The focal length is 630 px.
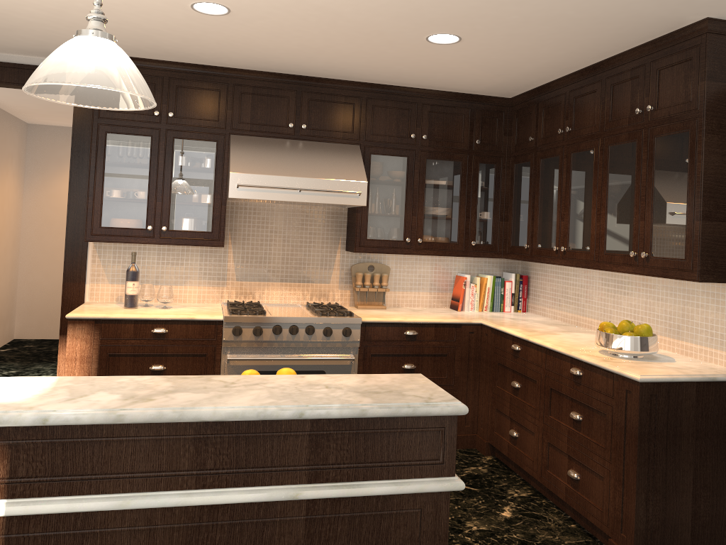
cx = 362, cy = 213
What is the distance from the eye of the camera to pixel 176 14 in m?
3.30

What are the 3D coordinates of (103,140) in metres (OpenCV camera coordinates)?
(-1.73, -0.49, 4.18)

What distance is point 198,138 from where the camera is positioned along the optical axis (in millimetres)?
4323

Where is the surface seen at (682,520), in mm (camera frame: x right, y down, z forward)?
(1480, 1422, 2900)

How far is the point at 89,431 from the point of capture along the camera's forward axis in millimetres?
1343

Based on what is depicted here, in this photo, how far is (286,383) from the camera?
1.64m

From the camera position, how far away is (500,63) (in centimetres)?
393

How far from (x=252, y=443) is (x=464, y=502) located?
2515mm

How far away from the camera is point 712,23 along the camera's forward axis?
9.78 ft

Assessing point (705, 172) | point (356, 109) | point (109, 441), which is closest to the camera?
point (109, 441)

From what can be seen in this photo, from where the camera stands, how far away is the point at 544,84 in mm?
4386

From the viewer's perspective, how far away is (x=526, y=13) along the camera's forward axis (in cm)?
303

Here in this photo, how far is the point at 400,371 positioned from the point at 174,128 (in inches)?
90.0

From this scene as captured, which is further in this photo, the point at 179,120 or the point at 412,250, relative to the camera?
the point at 412,250

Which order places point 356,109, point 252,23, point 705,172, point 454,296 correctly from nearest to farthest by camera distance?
point 705,172, point 252,23, point 356,109, point 454,296

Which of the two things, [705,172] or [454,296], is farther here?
[454,296]

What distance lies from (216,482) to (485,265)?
13.1 feet

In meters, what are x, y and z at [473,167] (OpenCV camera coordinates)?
(0.85, -0.35, 4.82)

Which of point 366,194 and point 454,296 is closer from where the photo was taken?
point 366,194

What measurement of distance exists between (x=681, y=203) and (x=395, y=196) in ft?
6.78

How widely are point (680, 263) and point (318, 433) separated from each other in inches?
91.4

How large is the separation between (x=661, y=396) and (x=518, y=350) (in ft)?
3.74

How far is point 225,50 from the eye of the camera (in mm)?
3946
